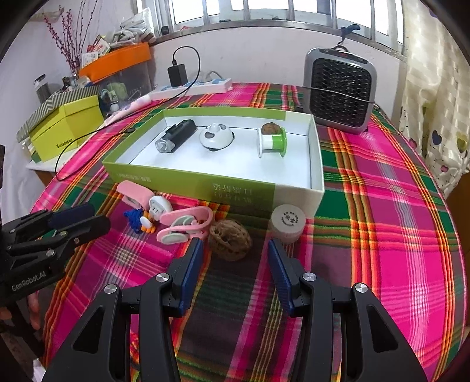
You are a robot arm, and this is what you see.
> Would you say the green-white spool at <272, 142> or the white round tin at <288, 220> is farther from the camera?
the green-white spool
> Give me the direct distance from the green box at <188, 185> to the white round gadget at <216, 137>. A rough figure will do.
0.09 metres
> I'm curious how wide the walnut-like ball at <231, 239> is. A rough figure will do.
0.03 metres
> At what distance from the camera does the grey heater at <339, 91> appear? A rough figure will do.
0.20 metres
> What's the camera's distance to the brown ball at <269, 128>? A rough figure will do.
0.21 metres
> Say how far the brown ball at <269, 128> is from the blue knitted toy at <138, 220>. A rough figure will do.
0.18 metres
